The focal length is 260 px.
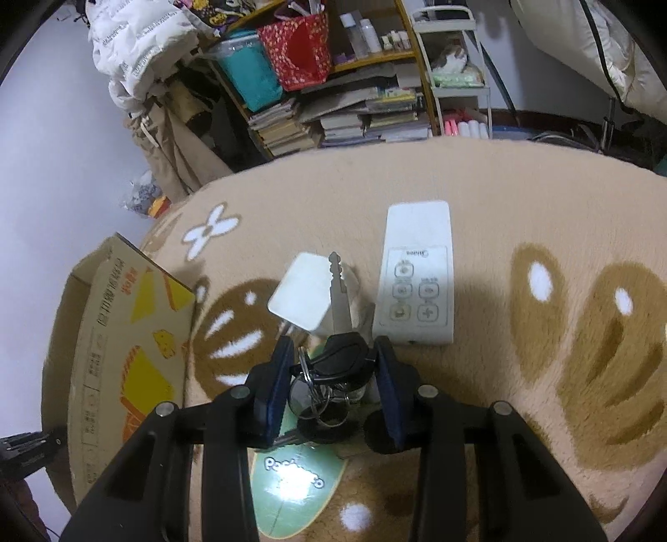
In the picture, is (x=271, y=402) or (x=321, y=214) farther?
(x=321, y=214)

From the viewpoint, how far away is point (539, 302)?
0.123 m

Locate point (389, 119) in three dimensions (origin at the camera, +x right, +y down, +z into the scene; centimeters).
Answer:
(20.8, -56.9, 78.7)

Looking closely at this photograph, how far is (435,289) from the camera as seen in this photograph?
0.474 feet

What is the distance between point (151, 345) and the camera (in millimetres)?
165

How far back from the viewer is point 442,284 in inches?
5.68

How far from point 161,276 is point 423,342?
0.706ft

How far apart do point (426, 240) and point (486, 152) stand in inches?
5.85

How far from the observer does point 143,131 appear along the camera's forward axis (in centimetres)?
67.0

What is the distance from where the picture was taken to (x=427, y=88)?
0.620 metres

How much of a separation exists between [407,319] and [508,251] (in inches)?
3.57

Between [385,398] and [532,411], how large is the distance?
0.317 feet

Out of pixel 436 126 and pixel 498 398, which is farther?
pixel 436 126

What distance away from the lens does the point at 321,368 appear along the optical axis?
10.8 cm

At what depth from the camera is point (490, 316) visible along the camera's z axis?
134 mm

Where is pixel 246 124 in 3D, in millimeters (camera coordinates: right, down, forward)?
(-354, -630, 883)

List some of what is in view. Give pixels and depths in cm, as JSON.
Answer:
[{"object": "white remote", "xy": [419, 275], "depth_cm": 15.3}, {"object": "green oval card", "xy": [296, 484], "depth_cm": 11.5}, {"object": "white charger", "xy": [307, 298], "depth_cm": 16.3}]

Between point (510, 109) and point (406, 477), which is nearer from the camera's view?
point (406, 477)
